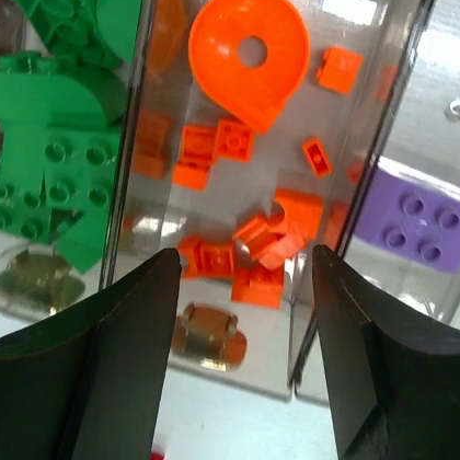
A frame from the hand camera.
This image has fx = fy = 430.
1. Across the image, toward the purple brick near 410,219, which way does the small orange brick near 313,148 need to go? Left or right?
right
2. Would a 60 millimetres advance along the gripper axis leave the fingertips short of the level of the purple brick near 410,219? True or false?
false
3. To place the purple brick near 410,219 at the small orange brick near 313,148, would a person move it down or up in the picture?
up
